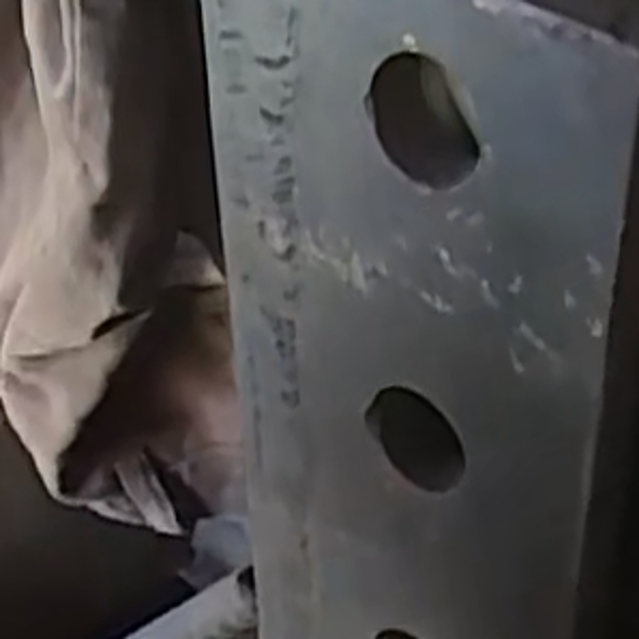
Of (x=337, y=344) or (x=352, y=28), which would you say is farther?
(x=337, y=344)

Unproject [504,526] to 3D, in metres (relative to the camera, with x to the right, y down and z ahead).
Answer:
(0.048, 0.054, 0.344)

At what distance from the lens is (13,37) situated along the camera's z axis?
373mm

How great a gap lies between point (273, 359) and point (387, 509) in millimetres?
53

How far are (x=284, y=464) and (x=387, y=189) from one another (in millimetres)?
119

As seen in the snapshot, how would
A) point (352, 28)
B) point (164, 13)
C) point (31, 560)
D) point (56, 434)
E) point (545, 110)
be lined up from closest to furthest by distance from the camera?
point (545, 110) < point (352, 28) < point (164, 13) < point (56, 434) < point (31, 560)

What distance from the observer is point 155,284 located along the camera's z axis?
46.2 cm

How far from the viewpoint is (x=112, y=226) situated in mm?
374

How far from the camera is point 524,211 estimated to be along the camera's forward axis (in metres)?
0.283

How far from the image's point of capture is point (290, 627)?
0.444 metres

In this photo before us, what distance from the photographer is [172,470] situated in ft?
1.677

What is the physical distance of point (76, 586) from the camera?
0.636m

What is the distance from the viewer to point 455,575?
1.211 ft

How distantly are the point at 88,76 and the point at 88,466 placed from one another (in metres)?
0.203

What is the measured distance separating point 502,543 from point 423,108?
121 mm

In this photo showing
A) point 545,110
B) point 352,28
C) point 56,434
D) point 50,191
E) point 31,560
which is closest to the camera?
point 545,110

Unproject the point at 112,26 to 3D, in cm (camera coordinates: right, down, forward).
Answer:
(-5.3, -7.4, 33.8)

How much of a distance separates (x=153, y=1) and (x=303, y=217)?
6.6cm

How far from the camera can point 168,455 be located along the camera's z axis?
51.4cm

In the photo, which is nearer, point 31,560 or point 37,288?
point 37,288

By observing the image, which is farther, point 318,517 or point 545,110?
point 318,517

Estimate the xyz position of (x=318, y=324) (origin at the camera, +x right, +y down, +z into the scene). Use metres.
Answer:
(0.000, 0.001, 0.358)

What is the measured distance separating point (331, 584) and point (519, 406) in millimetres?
128
